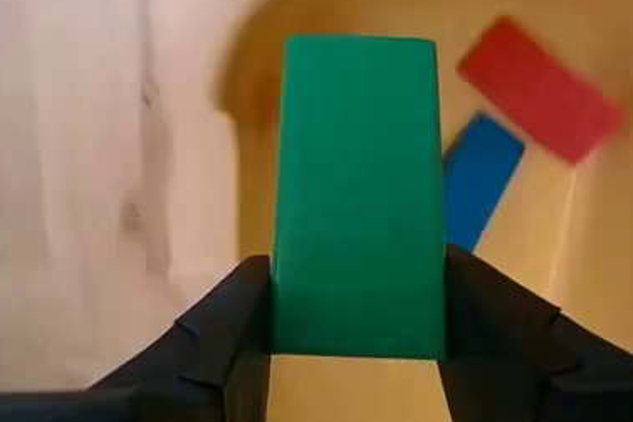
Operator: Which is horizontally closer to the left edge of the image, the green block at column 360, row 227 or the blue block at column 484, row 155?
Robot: The green block
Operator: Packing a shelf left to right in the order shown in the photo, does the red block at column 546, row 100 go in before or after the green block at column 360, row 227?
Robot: After
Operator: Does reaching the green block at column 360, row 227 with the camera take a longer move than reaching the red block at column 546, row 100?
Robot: No
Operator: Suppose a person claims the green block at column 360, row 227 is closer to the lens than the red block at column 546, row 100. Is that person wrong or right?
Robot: Right
